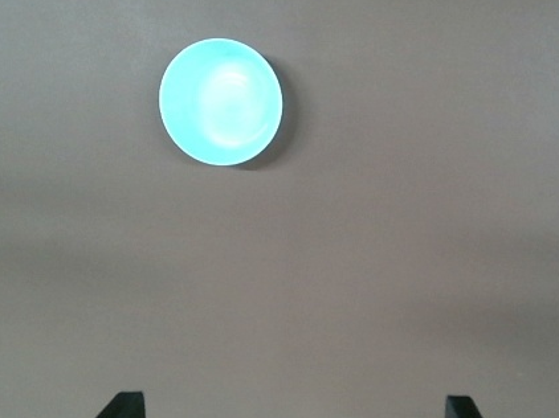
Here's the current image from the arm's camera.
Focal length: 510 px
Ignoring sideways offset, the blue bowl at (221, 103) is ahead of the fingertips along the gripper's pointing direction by 38.5 cm.
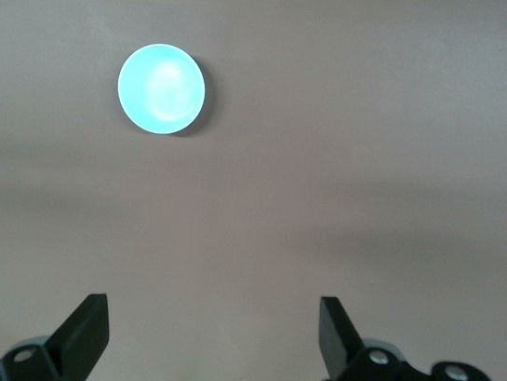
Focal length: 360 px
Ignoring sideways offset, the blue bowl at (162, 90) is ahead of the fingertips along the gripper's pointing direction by 38.3 cm.
